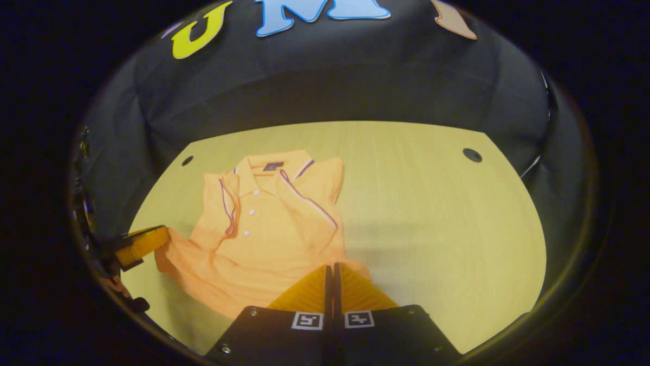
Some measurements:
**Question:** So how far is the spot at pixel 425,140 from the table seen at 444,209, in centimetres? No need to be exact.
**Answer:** 23

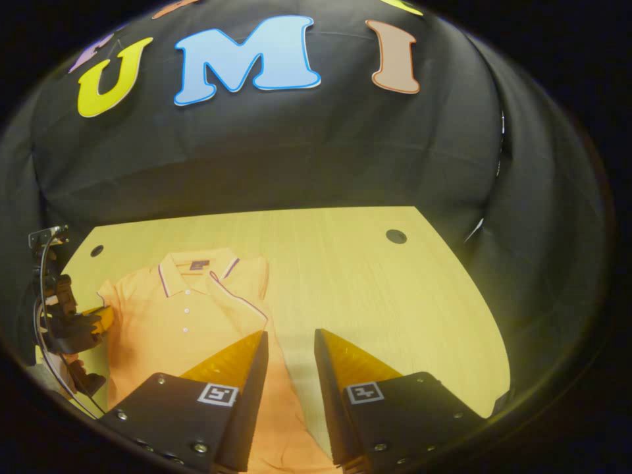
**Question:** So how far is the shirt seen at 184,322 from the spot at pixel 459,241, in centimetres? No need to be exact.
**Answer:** 84

